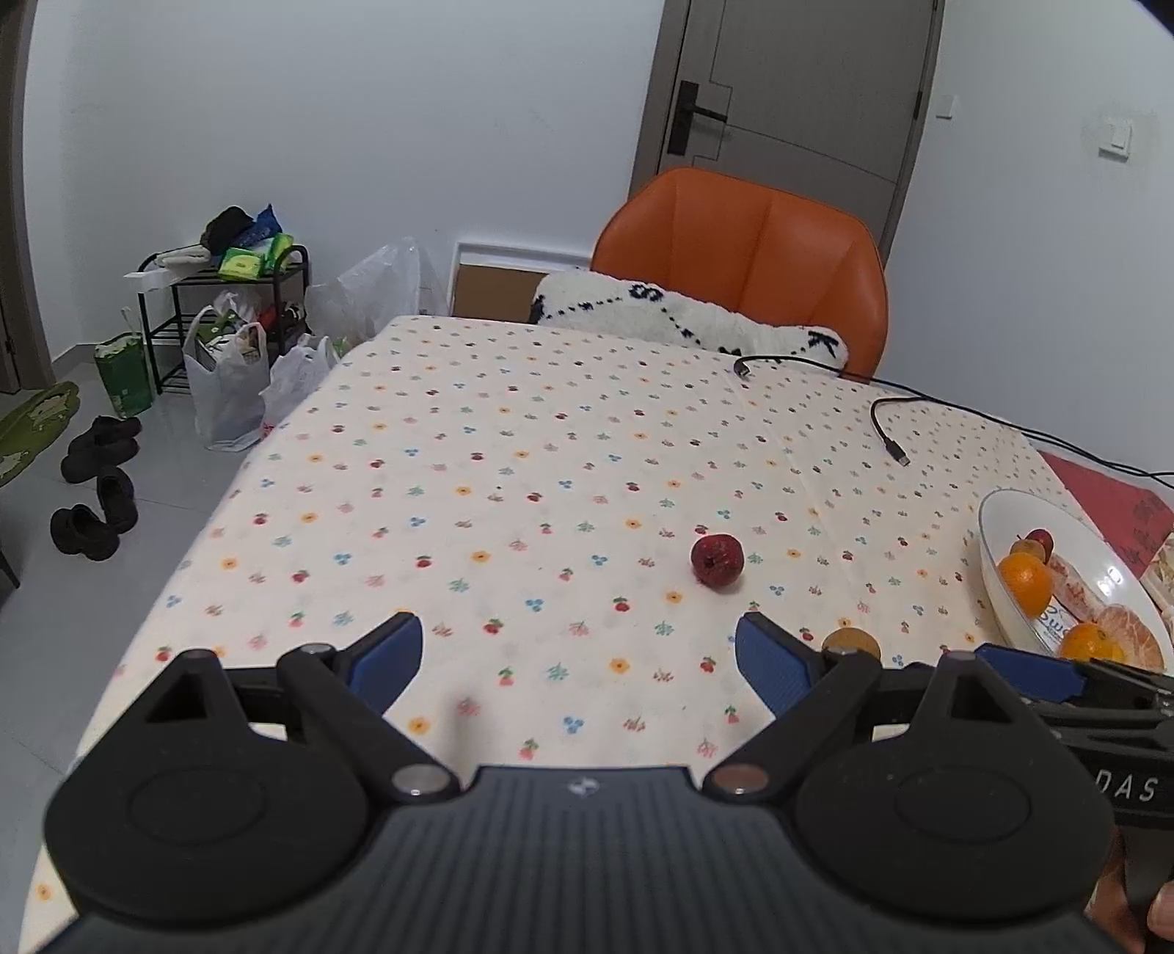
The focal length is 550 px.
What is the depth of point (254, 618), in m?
0.19
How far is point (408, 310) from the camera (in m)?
1.37
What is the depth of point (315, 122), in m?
1.23
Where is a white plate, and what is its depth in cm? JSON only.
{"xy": [993, 522], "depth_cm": 27.9}
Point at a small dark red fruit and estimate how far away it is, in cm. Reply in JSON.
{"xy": [717, 560], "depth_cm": 23.8}
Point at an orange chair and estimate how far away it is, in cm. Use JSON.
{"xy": [742, 243], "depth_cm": 78.9}
